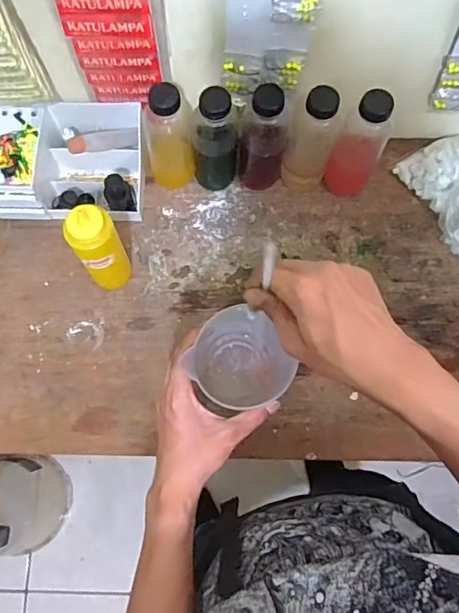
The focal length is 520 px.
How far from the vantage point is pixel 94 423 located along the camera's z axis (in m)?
0.72

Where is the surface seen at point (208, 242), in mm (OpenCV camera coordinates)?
(-33, -100, 790)

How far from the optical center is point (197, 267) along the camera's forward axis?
778 mm

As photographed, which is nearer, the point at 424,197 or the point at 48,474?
the point at 424,197

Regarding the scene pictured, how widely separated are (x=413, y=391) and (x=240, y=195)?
50.6 centimetres

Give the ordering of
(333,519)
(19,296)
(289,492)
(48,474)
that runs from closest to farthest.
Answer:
(333,519) → (19,296) → (289,492) → (48,474)

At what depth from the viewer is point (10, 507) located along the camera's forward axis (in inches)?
45.12

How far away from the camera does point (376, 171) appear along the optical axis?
2.706 ft

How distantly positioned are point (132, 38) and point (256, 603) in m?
0.57

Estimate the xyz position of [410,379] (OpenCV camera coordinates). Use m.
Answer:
(0.129, 0.052, 0.379)

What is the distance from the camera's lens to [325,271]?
397 millimetres

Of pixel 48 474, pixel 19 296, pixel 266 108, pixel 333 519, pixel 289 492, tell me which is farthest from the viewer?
pixel 48 474

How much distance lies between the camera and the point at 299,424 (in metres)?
0.72

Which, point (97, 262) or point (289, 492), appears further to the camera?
point (289, 492)

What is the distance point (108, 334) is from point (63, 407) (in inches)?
4.70

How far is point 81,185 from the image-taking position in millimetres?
793

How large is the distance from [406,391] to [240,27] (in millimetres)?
450

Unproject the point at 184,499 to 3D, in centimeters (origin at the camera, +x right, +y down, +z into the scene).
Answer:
(-4.2, 17.6, 47.4)

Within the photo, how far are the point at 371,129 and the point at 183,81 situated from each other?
0.27 m

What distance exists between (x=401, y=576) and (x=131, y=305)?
20.97 inches

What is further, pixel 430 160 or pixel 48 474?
pixel 48 474

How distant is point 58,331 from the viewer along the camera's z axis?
29.34 inches

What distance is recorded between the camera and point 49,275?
0.77m
